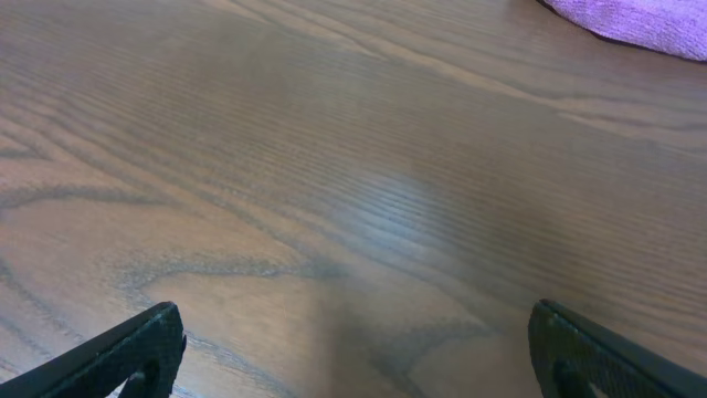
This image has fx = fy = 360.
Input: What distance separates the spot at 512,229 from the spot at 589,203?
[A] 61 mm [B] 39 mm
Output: A
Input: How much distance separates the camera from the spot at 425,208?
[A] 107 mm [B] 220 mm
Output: B
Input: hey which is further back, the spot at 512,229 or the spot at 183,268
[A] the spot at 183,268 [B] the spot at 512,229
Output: B
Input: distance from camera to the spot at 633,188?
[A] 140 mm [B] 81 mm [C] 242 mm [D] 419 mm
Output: C
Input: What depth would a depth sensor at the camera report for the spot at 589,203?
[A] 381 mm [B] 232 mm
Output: B
